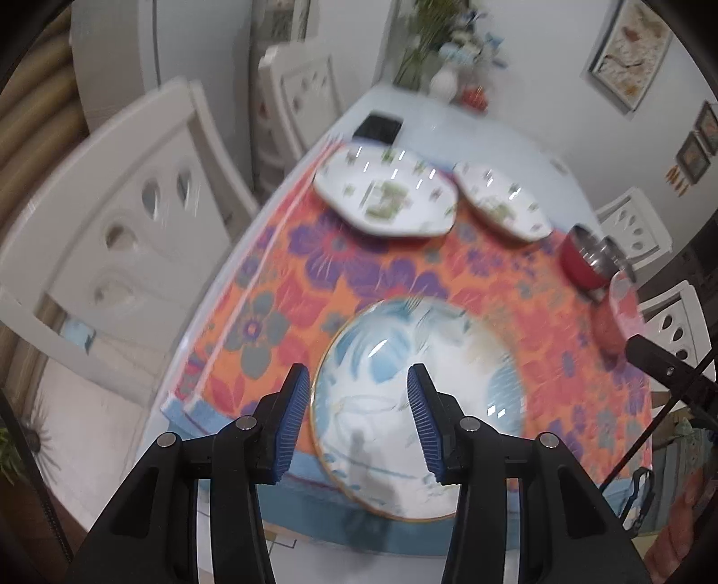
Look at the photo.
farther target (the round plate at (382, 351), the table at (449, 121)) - the table
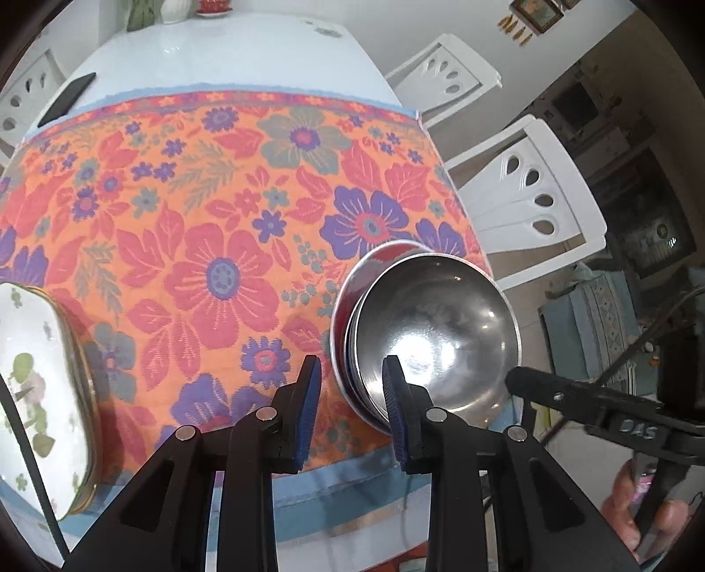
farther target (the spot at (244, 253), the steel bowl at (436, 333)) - the spot at (244, 253)
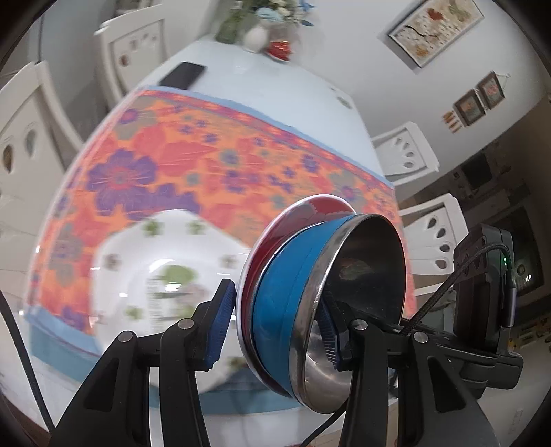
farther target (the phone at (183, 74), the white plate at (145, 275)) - the phone
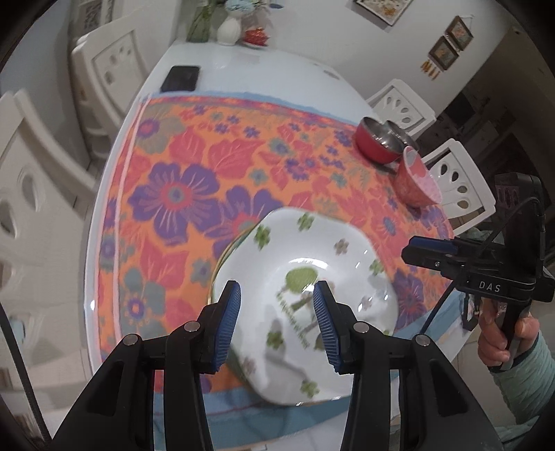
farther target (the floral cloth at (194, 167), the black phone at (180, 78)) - the black phone
